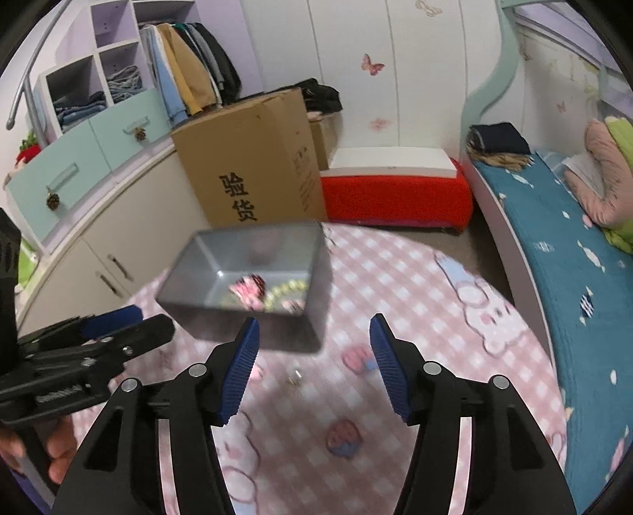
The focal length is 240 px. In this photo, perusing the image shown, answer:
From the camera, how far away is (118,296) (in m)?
0.614

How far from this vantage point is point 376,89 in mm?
1045

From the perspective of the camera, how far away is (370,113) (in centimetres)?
116.3

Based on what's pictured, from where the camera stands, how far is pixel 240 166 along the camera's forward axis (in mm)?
782

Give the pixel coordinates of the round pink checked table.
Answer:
(396, 285)

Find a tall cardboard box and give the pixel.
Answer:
[253,166]

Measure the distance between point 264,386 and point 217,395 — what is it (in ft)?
0.433

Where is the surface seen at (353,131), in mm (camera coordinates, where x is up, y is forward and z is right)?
(772, 1268, 239)

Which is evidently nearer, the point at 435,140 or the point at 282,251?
the point at 282,251

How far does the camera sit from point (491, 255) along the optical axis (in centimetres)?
104.7

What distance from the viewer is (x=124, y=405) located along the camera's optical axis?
0.049m

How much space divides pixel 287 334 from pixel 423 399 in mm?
126

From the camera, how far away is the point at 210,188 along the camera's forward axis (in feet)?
2.915

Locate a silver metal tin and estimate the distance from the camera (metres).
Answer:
(206, 254), 0.262 metres

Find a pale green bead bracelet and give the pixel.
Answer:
(287, 291)

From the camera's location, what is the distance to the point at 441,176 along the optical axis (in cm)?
101.3

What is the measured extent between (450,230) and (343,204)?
64.0 cm

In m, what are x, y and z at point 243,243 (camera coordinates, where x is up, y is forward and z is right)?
(0.021, 0.246, -0.071)

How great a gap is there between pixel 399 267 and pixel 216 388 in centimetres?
21.7

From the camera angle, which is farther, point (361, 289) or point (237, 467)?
point (361, 289)

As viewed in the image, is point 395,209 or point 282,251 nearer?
point 282,251
